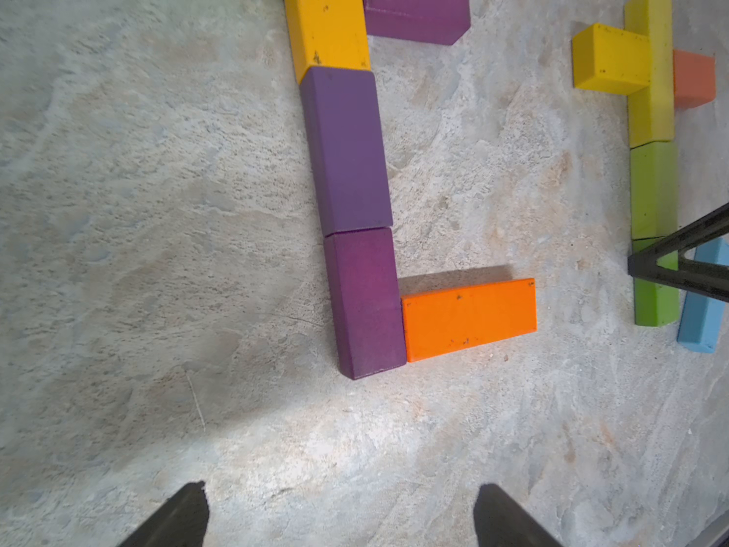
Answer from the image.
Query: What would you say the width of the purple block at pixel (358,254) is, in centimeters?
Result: 3.0
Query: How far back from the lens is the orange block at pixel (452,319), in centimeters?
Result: 15.8
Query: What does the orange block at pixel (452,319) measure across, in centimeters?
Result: 2.8
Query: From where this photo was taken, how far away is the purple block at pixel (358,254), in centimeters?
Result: 13.7
